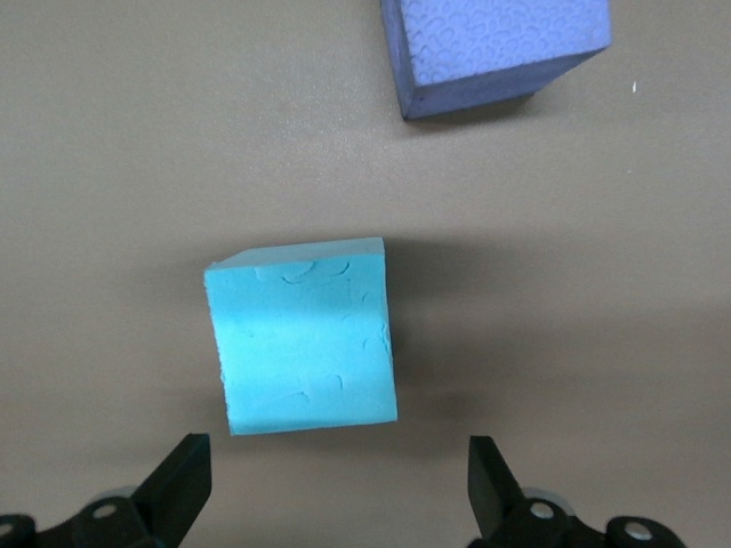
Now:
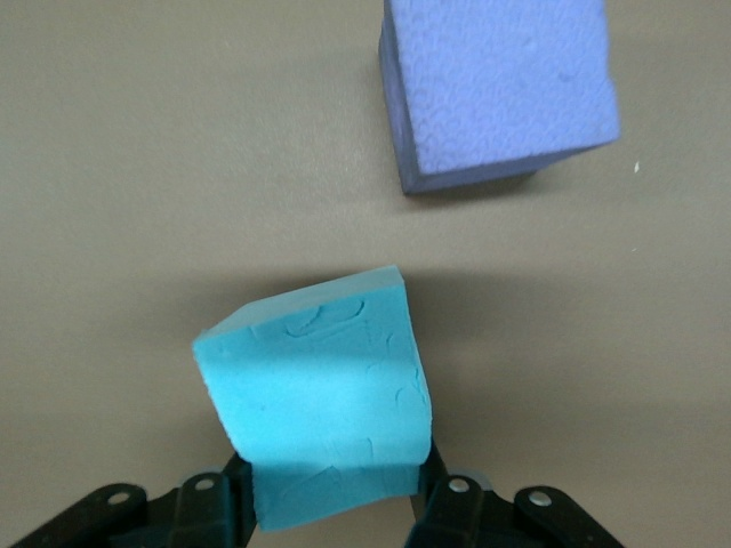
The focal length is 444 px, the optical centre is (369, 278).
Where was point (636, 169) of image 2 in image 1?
[634, 89]
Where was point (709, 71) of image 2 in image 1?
out of view
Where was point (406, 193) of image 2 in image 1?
[404, 118]
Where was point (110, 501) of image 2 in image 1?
on the gripper
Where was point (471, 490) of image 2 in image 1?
on the gripper
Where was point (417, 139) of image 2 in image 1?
[412, 51]
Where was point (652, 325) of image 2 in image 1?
[644, 246]
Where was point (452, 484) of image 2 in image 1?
on the gripper
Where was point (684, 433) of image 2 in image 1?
[671, 348]
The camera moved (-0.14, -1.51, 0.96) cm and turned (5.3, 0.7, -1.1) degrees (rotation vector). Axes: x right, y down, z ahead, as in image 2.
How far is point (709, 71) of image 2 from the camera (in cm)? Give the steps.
Same point in image 1: out of view, so can't triangulate
Depth ≈ 18.4 cm
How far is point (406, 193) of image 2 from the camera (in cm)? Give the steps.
Same point in image 1: (404, 118)
Lens distortion: small
Without the rotation = (404, 118) rotated by (-5.3, -0.7, 1.1) degrees = (400, 164)
Shift in y = 164 - 193 = -29 px
Pixels from centre = 164 - 278 = -114 px
Depth = (focal length · move down - pixels from centre · move ahead) / shift = (444 · (-1.51) - (-114) · 0.96) / (-29) = (-670.44 - (-109.44)) / (-29) = -561 / (-29) = 19.3 cm
